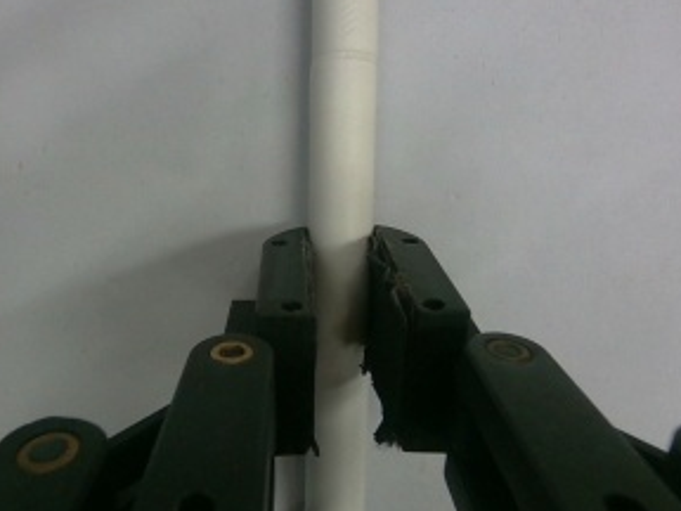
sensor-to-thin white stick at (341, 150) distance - 0.087 meters
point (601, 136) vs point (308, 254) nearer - point (308, 254)
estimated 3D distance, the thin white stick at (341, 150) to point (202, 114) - 0.034 meters
